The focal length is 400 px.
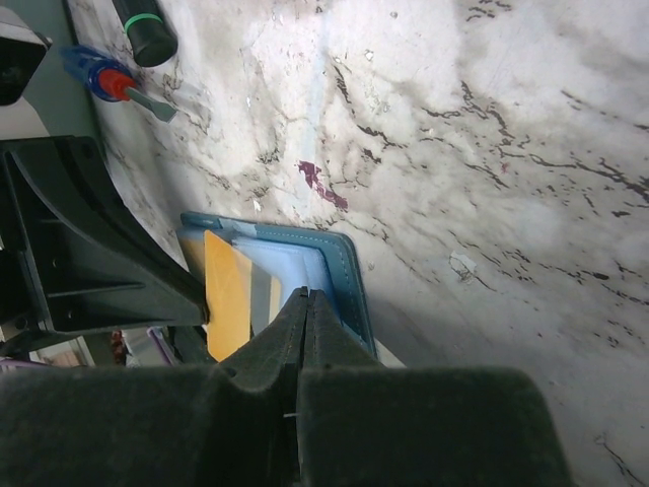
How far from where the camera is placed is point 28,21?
0.27 meters

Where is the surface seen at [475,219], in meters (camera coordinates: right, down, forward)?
(0.035, -0.006, 0.093)

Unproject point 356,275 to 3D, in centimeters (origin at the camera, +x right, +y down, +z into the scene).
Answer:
(1.0, 1.0, 13.5)

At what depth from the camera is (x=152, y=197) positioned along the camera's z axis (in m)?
0.30

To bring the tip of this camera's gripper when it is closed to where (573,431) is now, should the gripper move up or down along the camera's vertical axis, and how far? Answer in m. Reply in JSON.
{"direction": "down", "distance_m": 0.025}

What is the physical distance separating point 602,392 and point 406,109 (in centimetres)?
7.7

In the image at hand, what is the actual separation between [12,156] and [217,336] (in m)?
0.13

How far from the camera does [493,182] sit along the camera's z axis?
0.09m

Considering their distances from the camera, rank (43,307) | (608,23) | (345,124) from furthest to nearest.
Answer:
(43,307)
(345,124)
(608,23)

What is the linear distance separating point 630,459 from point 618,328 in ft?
0.11

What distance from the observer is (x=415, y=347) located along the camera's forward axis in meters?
0.13

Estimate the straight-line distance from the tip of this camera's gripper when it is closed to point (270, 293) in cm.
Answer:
3.3

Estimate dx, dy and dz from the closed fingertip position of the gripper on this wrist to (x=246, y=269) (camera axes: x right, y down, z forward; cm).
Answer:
(-3.1, -0.9, 3.3)

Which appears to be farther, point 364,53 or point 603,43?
point 364,53

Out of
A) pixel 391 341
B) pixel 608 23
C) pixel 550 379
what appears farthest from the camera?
pixel 391 341

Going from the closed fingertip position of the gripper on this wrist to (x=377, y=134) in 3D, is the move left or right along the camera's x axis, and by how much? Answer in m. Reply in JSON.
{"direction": "right", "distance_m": 0.019}

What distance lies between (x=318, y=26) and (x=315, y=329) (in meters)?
0.08

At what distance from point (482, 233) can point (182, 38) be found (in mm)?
154

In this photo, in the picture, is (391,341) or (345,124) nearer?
(345,124)

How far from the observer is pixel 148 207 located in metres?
0.32

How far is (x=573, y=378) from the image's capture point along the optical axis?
89 millimetres

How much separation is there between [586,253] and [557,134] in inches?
0.93

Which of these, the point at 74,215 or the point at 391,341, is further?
the point at 74,215

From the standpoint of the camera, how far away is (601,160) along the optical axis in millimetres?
69

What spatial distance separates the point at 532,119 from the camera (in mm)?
75

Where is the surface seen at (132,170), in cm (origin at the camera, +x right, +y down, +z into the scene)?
(-15.8, -6.1, 31.9)

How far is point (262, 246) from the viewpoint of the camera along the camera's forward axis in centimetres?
16.8
